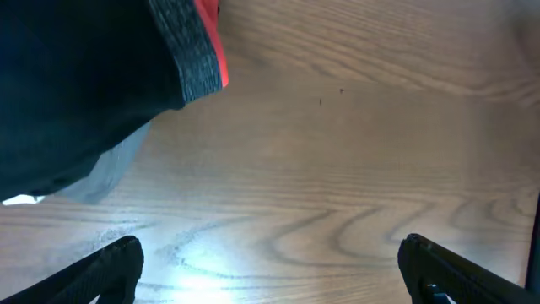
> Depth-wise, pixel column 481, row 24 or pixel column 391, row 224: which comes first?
pixel column 391, row 224
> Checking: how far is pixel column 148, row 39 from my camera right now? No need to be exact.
173 mm
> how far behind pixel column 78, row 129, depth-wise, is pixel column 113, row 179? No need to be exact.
94 mm
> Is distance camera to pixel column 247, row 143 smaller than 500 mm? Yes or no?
yes
